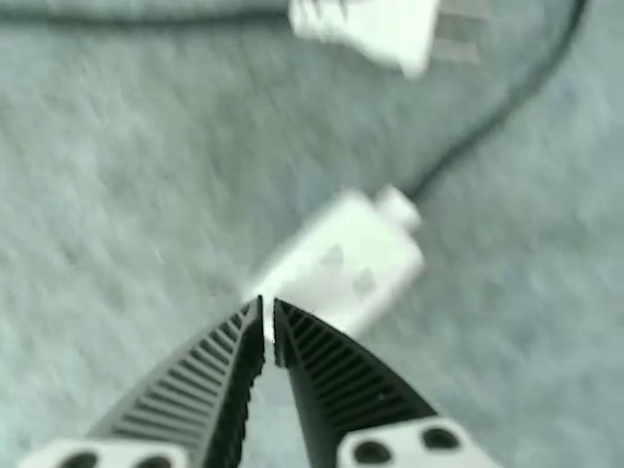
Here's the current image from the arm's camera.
Guess how far the two-prong plug at pixel (375, 27) is from the lens.
117 mm.
Give me the range from the camera to the point at (239, 23).
The point at (239, 23) sits about 131 mm away.
does the point at (588, 81) sit further than 200 mm away from the lens
No
Which has the larger distance to the camera, the point at (445, 47) or the point at (246, 339)?
The point at (445, 47) is further away.
What is the depth value of the point at (280, 239)?
It's roughly 141 mm from the lens.
What's the z-distance of the point at (612, 351) from the camera?
141 mm or so.
Please give distance of the two-prong plug at pixel (375, 27) from the point at (445, 47).
24 mm
